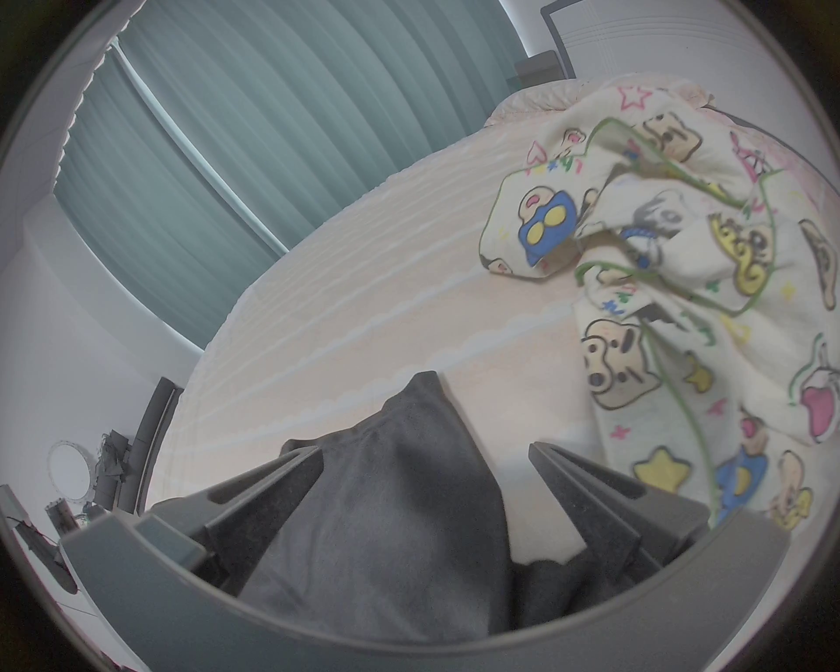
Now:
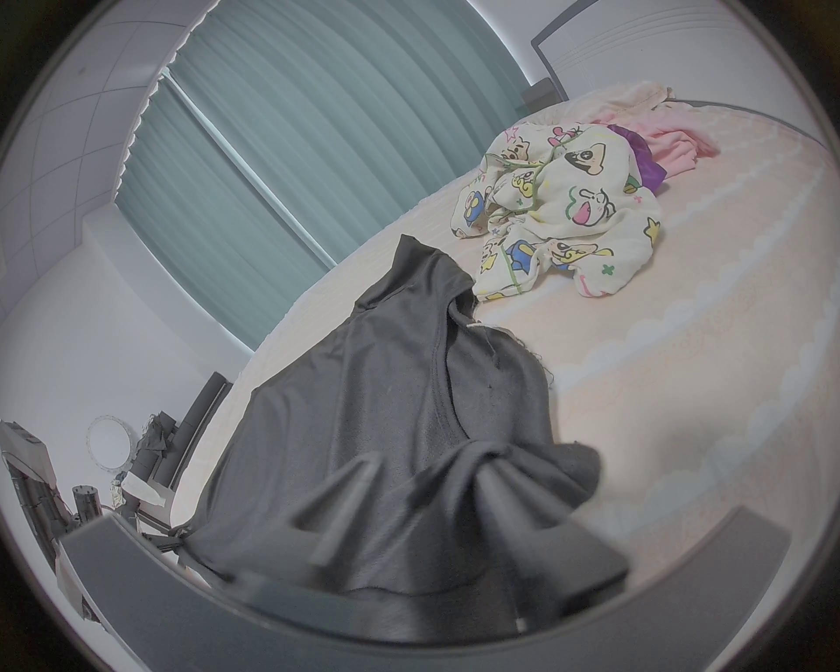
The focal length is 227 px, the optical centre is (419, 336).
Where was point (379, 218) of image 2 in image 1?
[337, 194]
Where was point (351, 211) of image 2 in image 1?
[305, 188]
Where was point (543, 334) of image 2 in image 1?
out of view
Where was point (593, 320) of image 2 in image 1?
out of view
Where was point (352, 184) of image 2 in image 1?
[307, 155]
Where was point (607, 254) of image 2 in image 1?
out of view
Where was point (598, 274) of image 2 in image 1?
out of view
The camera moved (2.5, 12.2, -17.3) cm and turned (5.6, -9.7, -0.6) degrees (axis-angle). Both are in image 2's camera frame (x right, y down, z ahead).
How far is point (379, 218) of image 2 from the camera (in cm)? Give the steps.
Same point in image 1: (337, 194)
Lens distortion: too large to triangulate
Estimated depth ≈ 141.5 cm
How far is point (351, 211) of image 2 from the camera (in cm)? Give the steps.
Same point in image 1: (305, 188)
Lens distortion: too large to triangulate
Estimated depth ≈ 138.2 cm
